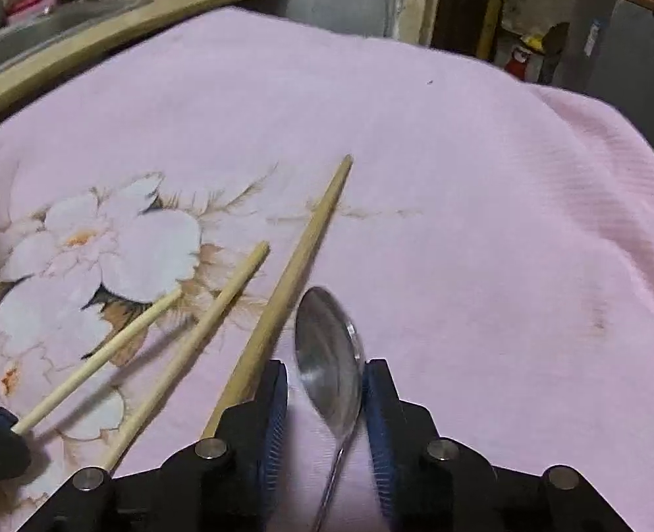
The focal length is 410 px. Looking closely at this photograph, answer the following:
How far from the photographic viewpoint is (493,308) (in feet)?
0.501

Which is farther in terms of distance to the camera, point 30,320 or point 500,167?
point 500,167

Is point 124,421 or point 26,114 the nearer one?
point 124,421

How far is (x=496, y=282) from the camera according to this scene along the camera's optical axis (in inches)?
6.35

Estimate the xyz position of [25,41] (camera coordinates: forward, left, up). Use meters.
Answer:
(0.540, 0.591, 0.445)

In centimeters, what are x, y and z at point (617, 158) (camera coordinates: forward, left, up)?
(20.7, -18.9, 6.9)

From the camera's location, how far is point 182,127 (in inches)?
8.83

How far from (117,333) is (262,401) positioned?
7.2cm

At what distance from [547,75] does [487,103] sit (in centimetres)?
133.5

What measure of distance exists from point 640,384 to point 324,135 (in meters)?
0.203

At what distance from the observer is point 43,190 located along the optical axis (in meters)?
0.188

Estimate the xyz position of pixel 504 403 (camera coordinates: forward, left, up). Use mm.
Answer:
(126, -62, -47)

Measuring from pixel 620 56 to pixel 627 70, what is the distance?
0.036 metres

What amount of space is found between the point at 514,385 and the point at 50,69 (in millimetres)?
485

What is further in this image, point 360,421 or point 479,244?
point 479,244

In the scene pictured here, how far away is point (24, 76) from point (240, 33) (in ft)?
0.796

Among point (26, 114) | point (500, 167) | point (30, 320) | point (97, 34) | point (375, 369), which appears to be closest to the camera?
point (375, 369)

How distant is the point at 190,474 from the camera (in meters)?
0.069

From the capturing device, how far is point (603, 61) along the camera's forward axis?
2.223 feet

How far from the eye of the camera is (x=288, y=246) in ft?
0.558

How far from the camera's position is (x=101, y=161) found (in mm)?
203

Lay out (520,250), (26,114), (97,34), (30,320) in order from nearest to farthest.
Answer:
1. (30,320)
2. (520,250)
3. (26,114)
4. (97,34)

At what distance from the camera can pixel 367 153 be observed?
21.3cm
